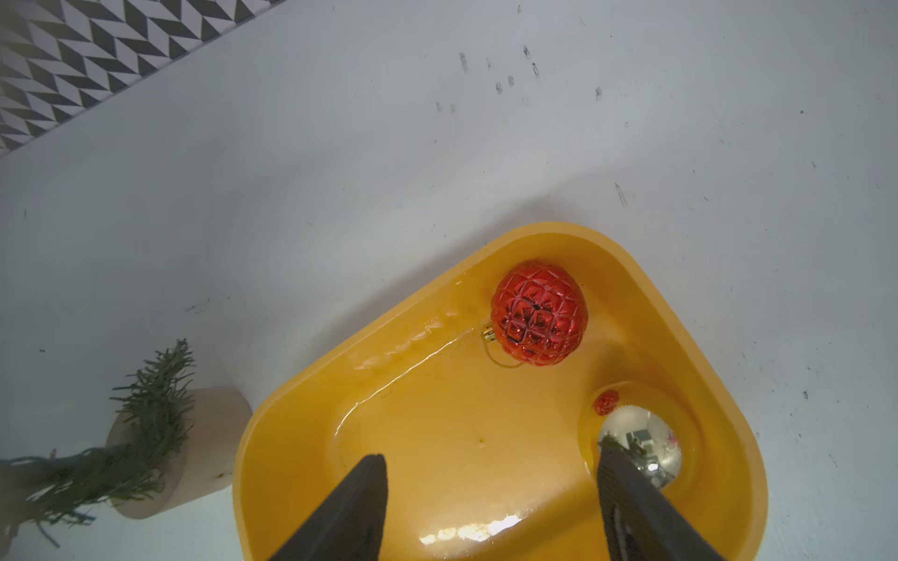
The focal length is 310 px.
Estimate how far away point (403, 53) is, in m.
0.290
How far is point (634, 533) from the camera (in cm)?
6.7
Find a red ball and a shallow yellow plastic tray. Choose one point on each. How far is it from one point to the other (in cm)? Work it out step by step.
Red ball: pixel (540, 316), depth ≈ 16.6 cm
Shallow yellow plastic tray: pixel (478, 431), depth ≈ 20.6 cm
Gap across the image ≈ 8.0 cm
Depth gap = 20.6 - 16.6 = 4.0 cm
Distance = √(gap across the image² + depth gap²) = √(8.0² + 4.0²) = 8.9 cm
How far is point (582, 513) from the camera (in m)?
0.182
